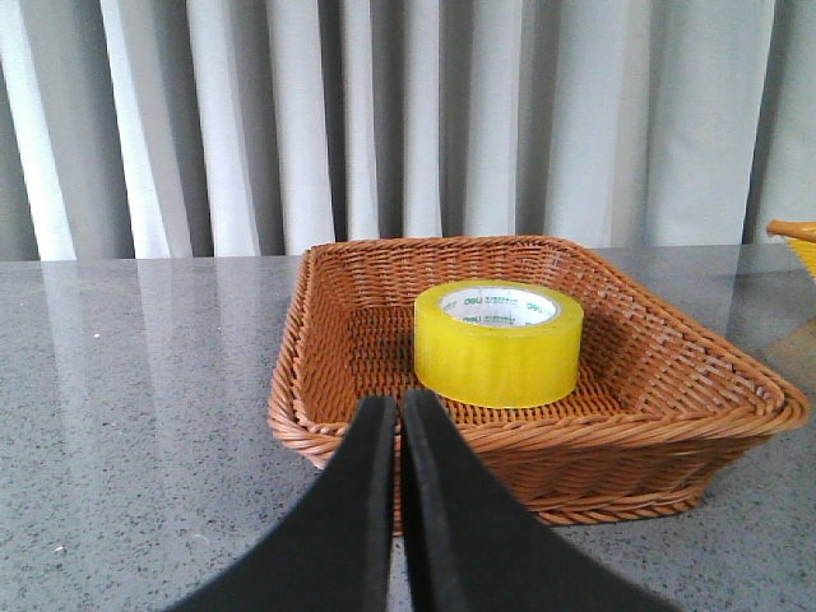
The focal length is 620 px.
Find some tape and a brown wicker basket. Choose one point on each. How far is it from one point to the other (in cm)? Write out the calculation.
Tape: at (497, 343), depth ~ 36.9 cm
Brown wicker basket: at (670, 402), depth ~ 35.6 cm
Gap in the image plane ~ 10.0 cm
Depth gap = 36.9 - 35.6 = 1.3 cm
Straight-line distance = sqrt(gap in the image plane**2 + depth gap**2) = sqrt(10.0**2 + 1.3**2) = 10.1 cm
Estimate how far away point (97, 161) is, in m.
0.730
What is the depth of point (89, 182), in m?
0.730
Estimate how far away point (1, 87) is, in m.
0.697
